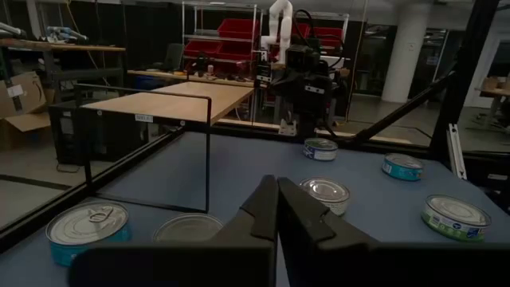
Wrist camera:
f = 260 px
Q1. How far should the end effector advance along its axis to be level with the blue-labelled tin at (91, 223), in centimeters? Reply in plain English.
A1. Only counting the approach direction, the blue-labelled tin at (91, 223) is forward of the fingertip plane by 16.1 cm.

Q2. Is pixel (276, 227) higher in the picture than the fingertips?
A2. No.

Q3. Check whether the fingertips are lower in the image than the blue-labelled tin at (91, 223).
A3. No.

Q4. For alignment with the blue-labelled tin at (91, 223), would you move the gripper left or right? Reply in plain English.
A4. Relative to my fingers, the blue-labelled tin at (91, 223) is on my left.

